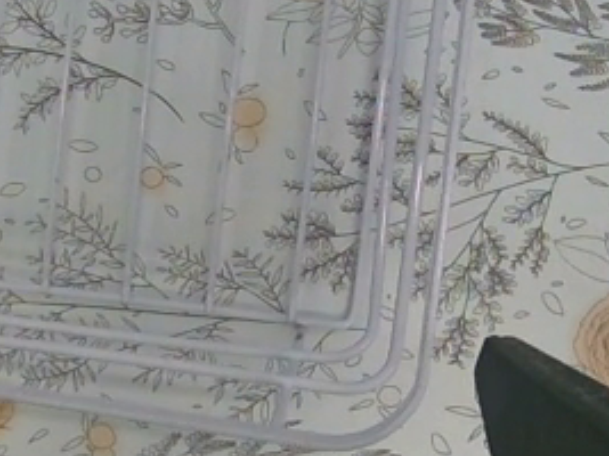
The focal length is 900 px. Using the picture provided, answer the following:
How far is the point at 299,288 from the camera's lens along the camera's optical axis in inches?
12.74

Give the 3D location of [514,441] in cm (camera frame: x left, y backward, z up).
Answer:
(-3.1, -13.7, -3.2)

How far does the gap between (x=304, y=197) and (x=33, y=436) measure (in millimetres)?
135

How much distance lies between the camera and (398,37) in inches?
12.70

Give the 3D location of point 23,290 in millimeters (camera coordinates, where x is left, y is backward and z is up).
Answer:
(103, -321, -23)

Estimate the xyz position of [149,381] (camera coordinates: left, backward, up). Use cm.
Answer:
(5.7, -32.5, -5.7)

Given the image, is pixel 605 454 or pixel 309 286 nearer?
pixel 605 454

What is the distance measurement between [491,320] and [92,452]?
0.501 ft

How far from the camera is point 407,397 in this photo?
0.32 m

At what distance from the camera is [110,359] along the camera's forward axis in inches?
12.83

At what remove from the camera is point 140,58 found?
330 mm

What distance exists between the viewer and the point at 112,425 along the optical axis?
325 millimetres

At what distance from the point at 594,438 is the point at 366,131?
22.5cm

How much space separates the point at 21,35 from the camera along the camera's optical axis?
333mm

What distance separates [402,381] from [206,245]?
8.6 cm

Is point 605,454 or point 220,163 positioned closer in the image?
point 605,454

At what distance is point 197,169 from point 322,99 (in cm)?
5.2

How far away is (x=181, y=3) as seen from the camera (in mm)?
330

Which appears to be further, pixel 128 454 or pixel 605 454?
pixel 128 454

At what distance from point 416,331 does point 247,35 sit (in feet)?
0.40

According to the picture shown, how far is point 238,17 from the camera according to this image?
1.077 feet
